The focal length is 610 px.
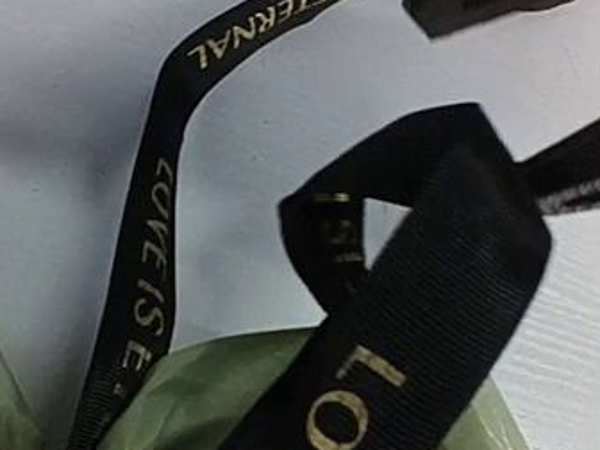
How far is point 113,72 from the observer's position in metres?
0.199

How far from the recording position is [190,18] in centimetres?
21.3

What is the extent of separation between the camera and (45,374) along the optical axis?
0.162 m

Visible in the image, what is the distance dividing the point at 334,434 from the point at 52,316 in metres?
0.116

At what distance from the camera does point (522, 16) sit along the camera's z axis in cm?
25.3

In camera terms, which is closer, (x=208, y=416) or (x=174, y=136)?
(x=208, y=416)

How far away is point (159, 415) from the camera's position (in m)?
0.123

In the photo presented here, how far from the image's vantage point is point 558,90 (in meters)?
0.243

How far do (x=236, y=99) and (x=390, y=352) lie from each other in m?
0.141

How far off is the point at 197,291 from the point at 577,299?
0.454 ft

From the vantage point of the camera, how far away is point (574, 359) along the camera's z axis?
0.202 meters

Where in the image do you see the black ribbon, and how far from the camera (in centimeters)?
[386,333], 8.4 centimeters

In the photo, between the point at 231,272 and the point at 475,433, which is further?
the point at 231,272

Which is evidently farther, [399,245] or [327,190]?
[327,190]

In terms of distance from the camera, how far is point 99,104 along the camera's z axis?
19.3cm

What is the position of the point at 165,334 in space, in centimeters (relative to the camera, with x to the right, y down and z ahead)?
(-3.2, 2.6, 13.9)

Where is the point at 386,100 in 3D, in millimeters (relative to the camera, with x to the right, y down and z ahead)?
(32, -46, 219)

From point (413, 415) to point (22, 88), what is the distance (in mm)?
171
